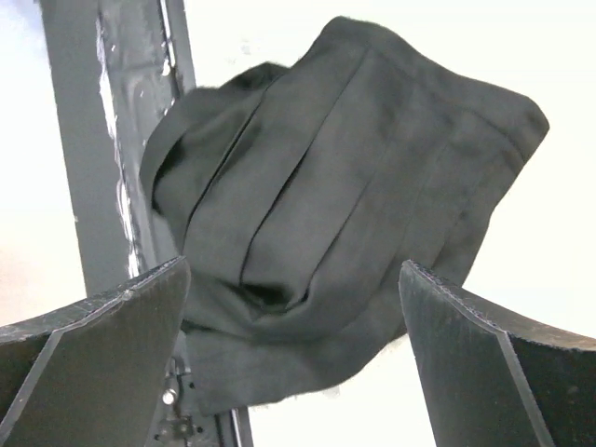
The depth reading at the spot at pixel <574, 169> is 0.333 meters.
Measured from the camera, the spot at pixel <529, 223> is 0.333 meters away.
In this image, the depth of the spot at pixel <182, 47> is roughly 0.364 meters.
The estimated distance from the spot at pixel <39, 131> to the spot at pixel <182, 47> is 0.167 meters.
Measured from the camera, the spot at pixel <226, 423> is 0.339 meters away.
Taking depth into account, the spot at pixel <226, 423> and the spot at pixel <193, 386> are 0.047 meters apart.
